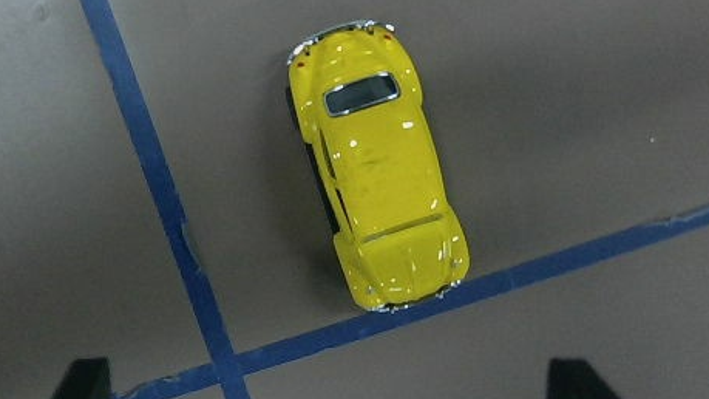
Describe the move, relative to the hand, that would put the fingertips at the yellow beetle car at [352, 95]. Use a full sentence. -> Measured from the fingertips in the gripper frame, the yellow beetle car at [352, 95] lies 0.017 m right, 0.057 m up and 0.089 m forward.
